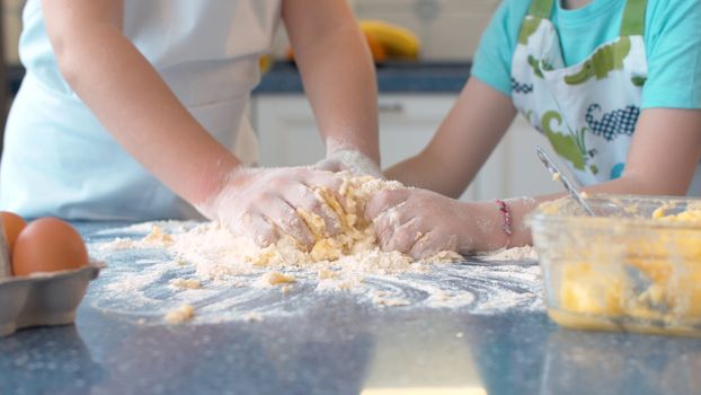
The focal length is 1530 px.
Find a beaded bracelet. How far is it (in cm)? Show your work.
Position in the image: (506, 220)
Opposite edges: (502, 200), (507, 246)
Size in the image = sqrt((507 - 502)**2 + (246 - 200)**2) = 46 px
Real size ~ 3.9 cm
Distance from the camera = focal length * real size / size in the image = 1530 * 3.9 / 46 = 129.7 cm
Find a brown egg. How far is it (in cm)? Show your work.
Position in the image: (49, 247)
Opposite edges: (12, 253), (83, 244)
Size in the image = sqrt((83 - 12)**2 + (253 - 244)**2) = 72 px
Real size ~ 4.6 cm
Distance from the camera = focal length * real size / size in the image = 1530 * 4.6 / 72 = 97.7 cm
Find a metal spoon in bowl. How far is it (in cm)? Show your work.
Position in the image: (562, 180)
Opposite edges: (535, 146), (593, 216)
Size in the image = sqrt((593 - 535)**2 + (216 - 146)**2) = 91 px
Real size ~ 6.7 cm
Distance from the camera = focal length * real size / size in the image = 1530 * 6.7 / 91 = 112.6 cm
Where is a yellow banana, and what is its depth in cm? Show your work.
Position in the image: (392, 38)
Opposite edges: (358, 22), (418, 52)
Size in the image = sqrt((418 - 358)**2 + (52 - 22)**2) = 67 px
Real size ~ 12.0 cm
Distance from the camera = focal length * real size / size in the image = 1530 * 12.0 / 67 = 274.0 cm
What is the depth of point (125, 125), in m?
1.313
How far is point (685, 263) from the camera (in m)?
0.961
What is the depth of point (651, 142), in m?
1.372
